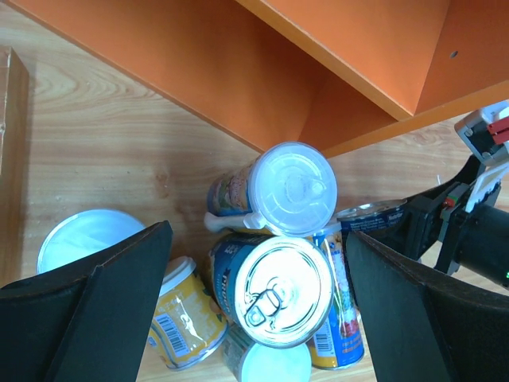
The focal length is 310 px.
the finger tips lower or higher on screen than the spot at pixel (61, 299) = higher
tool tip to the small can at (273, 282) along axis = 0.7 inches
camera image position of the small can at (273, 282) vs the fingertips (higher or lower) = lower
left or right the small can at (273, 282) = right
